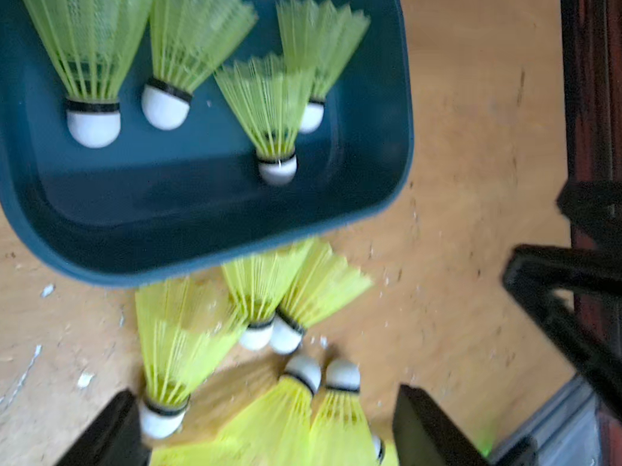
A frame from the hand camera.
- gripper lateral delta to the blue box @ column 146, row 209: left: 2.6 inches
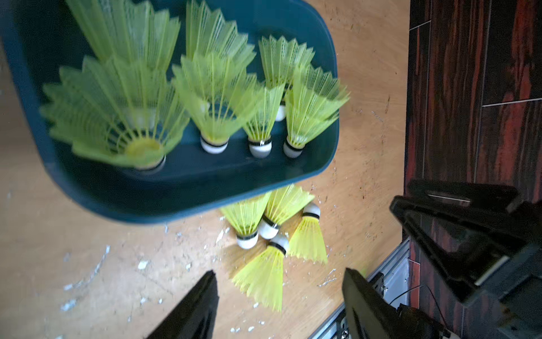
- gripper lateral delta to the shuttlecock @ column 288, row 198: right: 0.7 inches
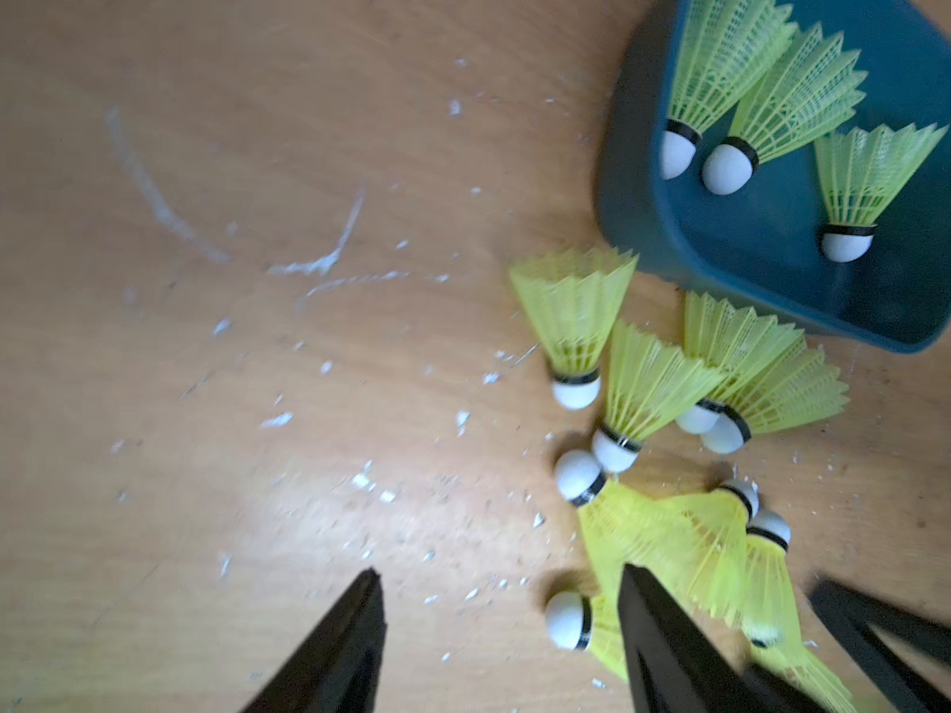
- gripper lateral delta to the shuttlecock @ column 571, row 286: right: 1.5 inches
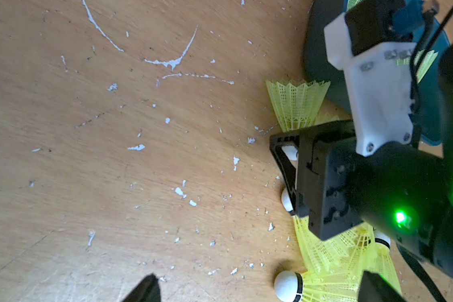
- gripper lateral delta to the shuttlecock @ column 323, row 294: right: 3.0 inches
